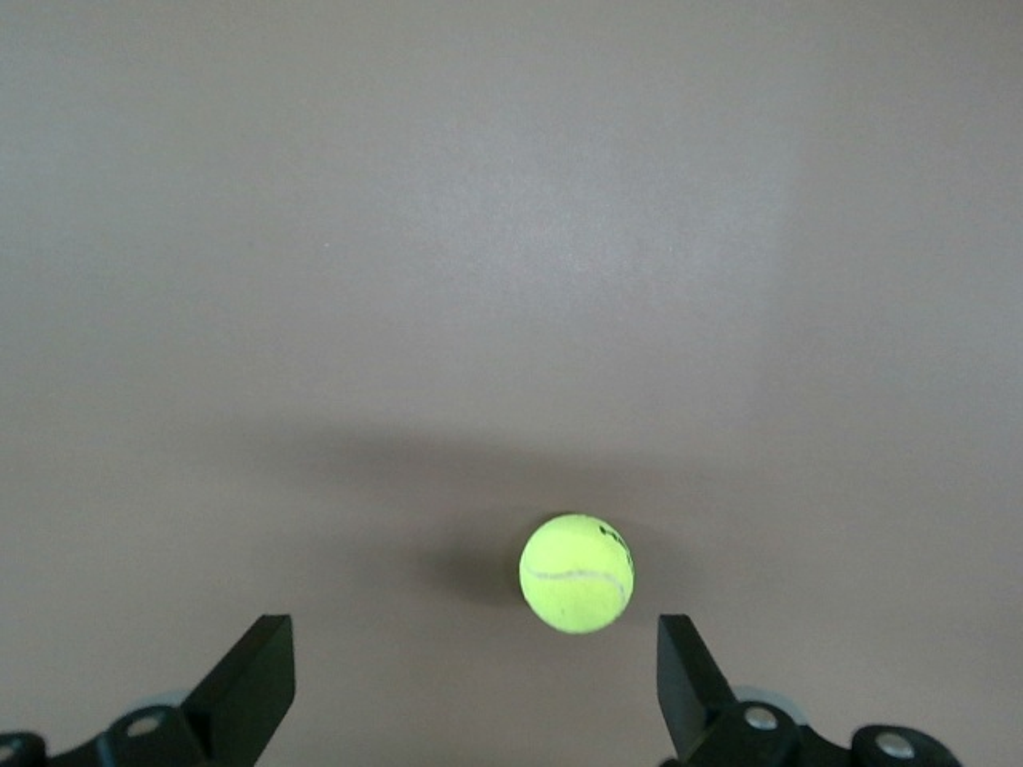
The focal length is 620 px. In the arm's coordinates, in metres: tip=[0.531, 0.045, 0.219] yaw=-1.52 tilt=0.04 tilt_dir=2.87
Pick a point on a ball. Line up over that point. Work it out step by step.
Ball: at (579, 572)
Where the gripper would land: (504, 445)
Offset right in the image ≈ 0.041 m
Offset up in the image ≈ -0.061 m
Image right, in the arm's axes = (cos(yaw), sin(yaw)) = (cos(-1.52), sin(-1.52)) = (0.051, -0.999)
Image up, in the arm's axes = (-sin(yaw), cos(yaw)) = (0.999, 0.051)
Move = offset right × image right + offset up × image up = 0.041 × (0.051, -0.999) + (-0.061) × (0.999, 0.051) = (-0.059, -0.044) m
Target = tip + move = (0.531, 0.045) + (-0.059, -0.044) = (0.472, 0.001) m
Distance to move = √((-0.059)² + (-0.044)²) = 0.074 m
Lined up already (within 0.02 m)? 0.074 ≥ 0.02, so no
